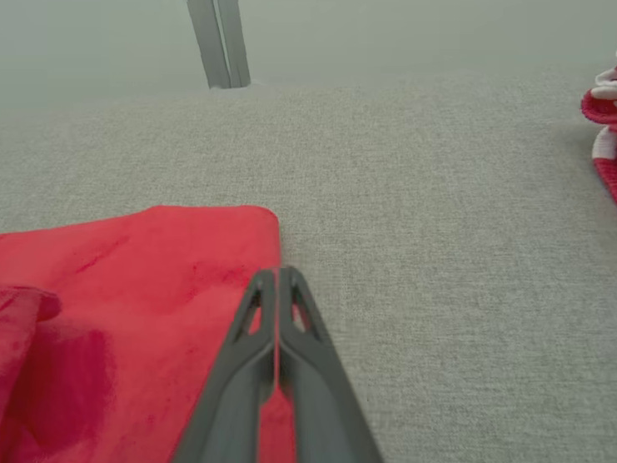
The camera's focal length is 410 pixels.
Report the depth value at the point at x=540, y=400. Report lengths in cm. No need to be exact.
17 cm.
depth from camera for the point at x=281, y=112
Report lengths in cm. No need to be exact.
34 cm.
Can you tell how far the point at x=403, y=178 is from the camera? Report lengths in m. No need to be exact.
0.27 m.
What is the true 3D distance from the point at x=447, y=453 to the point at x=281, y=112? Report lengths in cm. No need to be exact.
27 cm.
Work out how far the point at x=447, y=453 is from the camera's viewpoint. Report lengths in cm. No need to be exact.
16 cm.
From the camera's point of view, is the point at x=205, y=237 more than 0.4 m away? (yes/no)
No.
